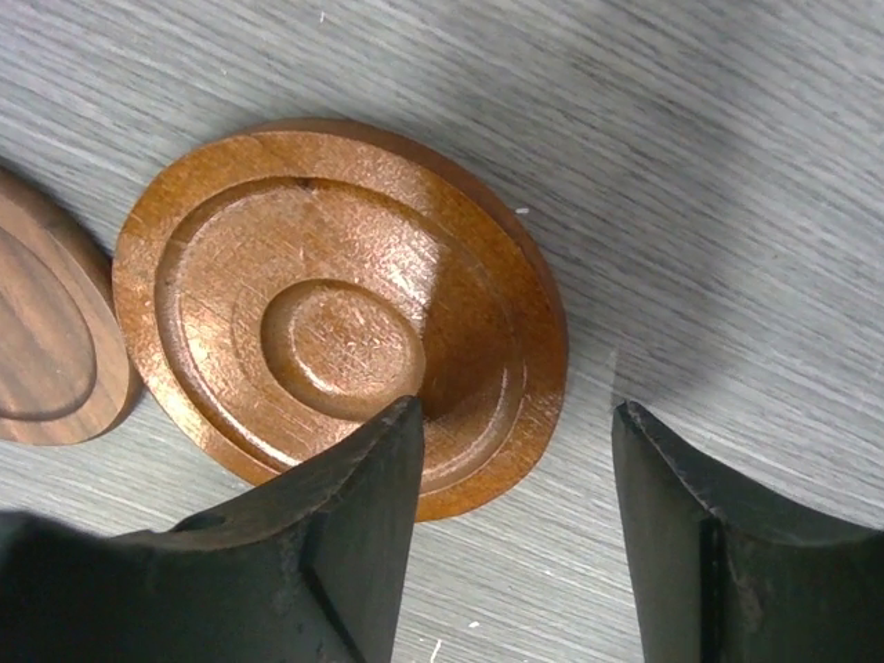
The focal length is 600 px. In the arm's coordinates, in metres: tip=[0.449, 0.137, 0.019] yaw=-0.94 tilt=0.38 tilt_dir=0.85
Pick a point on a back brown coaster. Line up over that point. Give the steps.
Back brown coaster: at (337, 311)
Going straight down, the gripper lands at: (516, 411)
Offset right in the image ≈ -0.044 m
Offset up in the image ≈ 0.025 m
Image right, in the arm's axes = (cos(yaw), sin(yaw)) = (cos(-0.94), sin(-0.94)) = (0.590, -0.808)
Image up, in the arm's axes = (-sin(yaw), cos(yaw)) = (0.808, 0.590)
Move = offset right × image right + offset up × image up = -0.044 × (0.590, -0.808) + 0.025 × (0.808, 0.590) = (-0.006, 0.050) m
New position = tip + move = (0.449, 0.137) + (-0.006, 0.050) = (0.443, 0.187) m
Length of the move = √((-0.006)² + 0.050²) = 0.050 m
Lined up before the move (within 0.02 m)? 0.050 ≥ 0.02, so no
